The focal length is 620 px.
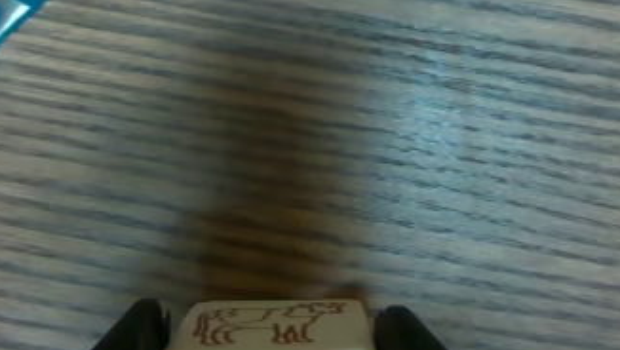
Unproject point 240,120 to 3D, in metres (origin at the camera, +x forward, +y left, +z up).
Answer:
(0.117, 0.013, 0.010)

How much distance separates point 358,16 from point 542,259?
57mm

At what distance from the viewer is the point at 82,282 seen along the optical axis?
11.8cm

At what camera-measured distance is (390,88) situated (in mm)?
117

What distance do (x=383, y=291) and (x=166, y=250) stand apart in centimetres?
4.2

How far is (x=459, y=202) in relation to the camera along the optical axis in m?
0.118

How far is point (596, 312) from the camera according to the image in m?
0.120

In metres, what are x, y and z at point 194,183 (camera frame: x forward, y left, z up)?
(0.118, 0.022, -0.001)

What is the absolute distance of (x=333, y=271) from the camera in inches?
4.67

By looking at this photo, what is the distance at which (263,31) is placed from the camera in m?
0.117

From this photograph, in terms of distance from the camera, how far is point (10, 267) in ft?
0.388

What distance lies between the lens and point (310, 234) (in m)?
0.118

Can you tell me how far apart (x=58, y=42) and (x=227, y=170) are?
0.136ft

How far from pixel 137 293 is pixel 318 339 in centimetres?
4.3

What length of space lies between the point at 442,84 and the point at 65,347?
8.7 cm

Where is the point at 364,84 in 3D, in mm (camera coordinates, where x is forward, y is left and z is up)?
(117, -10, 17)

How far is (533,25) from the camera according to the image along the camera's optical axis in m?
0.117
